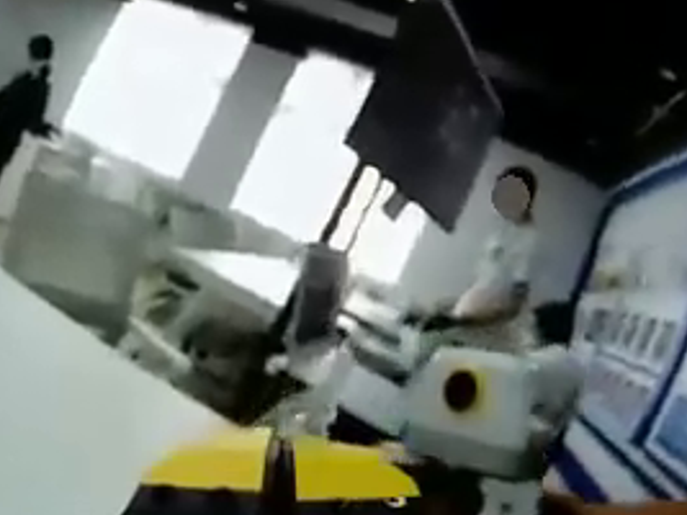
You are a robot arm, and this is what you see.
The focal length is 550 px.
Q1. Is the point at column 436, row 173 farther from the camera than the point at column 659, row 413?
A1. Nope.

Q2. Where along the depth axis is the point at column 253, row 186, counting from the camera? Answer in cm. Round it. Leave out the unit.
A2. 501

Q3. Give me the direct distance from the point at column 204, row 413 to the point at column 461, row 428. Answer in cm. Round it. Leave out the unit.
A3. 71

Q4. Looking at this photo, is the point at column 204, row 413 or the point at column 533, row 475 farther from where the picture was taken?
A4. point at column 204, row 413

